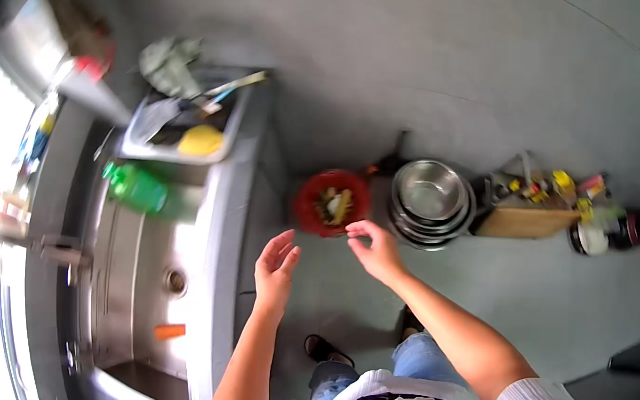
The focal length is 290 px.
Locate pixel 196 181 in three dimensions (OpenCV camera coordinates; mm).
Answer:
(-426, -60, 927)

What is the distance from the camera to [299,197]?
1.225 meters

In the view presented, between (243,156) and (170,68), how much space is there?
0.275m

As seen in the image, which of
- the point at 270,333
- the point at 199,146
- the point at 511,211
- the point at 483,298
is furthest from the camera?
the point at 483,298

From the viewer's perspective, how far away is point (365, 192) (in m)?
1.190

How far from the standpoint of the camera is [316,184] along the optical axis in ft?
3.890

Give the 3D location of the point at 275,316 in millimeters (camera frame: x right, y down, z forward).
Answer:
(-75, 175, 417)

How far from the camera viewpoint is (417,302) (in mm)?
403

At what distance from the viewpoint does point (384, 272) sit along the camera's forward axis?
1.471 ft

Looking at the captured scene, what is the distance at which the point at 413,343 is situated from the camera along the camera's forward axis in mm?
730

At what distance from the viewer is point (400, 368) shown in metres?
0.656

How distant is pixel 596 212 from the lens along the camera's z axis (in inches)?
44.87

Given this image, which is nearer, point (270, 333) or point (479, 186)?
point (270, 333)

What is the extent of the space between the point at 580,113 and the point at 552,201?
1.647 ft

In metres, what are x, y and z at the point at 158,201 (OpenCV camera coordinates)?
(-0.550, 0.007, 0.868)

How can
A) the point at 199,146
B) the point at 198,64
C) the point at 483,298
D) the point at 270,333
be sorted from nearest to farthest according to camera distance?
the point at 270,333 < the point at 198,64 < the point at 199,146 < the point at 483,298

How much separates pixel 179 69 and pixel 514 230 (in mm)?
1419

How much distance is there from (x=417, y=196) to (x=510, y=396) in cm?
95.1

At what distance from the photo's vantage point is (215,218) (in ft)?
2.092

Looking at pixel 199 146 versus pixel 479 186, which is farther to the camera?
pixel 479 186

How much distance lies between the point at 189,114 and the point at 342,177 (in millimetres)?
687

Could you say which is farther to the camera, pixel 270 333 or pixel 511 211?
pixel 511 211

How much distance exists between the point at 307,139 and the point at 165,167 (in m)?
0.535
